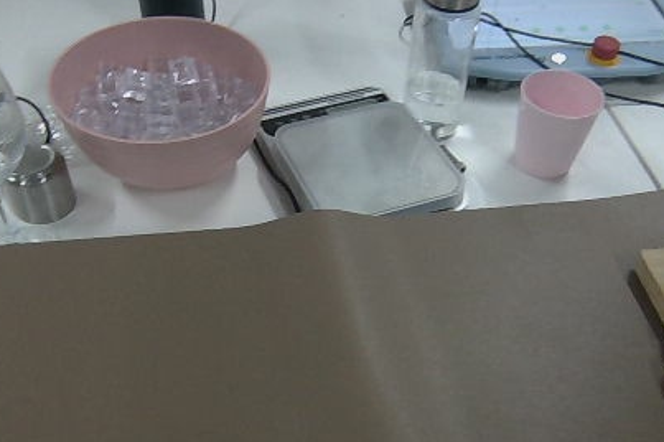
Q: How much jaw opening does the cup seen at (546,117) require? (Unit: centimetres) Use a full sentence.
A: The true width of the cup seen at (546,117) is 6.9 cm.
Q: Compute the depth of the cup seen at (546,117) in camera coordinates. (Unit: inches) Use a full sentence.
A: Looking through the camera, the cup seen at (546,117) is about 27.7 in away.
